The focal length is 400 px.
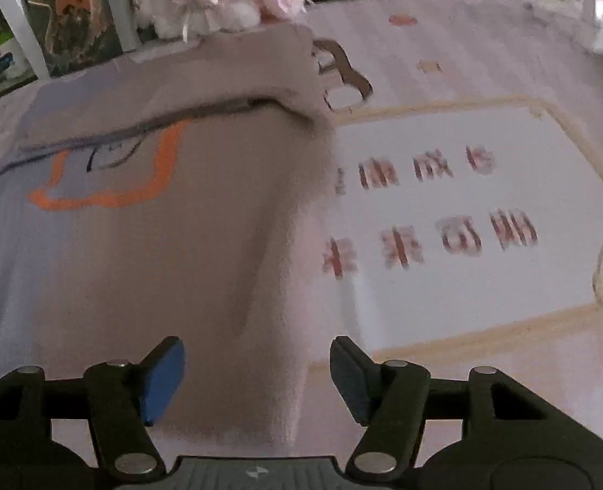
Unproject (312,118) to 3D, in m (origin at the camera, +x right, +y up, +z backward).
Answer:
(0.010, 0.093, -0.292)

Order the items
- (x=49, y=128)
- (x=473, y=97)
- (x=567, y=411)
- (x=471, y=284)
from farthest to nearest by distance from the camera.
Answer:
(x=49, y=128) → (x=473, y=97) → (x=471, y=284) → (x=567, y=411)

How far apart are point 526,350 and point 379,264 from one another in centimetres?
9.1

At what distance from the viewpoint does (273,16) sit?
466 millimetres

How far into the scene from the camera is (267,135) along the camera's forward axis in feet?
0.961

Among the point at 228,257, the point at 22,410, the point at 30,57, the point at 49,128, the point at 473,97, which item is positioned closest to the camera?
the point at 22,410

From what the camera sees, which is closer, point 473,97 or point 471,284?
point 471,284

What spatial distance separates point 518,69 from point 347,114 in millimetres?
194

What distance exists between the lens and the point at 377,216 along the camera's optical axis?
0.240 meters

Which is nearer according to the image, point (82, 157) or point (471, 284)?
point (471, 284)

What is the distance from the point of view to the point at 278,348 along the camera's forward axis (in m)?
0.185

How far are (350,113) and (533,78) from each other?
19.4 centimetres

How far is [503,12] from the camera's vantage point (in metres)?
0.434

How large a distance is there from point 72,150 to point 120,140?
58mm

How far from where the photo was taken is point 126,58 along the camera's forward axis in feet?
1.591

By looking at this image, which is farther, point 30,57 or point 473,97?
point 30,57

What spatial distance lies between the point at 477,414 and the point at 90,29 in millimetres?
628

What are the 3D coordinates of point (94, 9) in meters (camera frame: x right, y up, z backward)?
(-0.282, 0.338, -0.451)

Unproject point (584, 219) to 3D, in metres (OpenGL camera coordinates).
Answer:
(0.182, 0.016, -0.214)

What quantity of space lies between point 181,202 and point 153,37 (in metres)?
0.415

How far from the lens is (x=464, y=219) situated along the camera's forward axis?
0.229 meters

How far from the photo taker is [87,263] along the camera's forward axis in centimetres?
23.7

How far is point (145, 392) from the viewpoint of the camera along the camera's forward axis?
3.26 inches
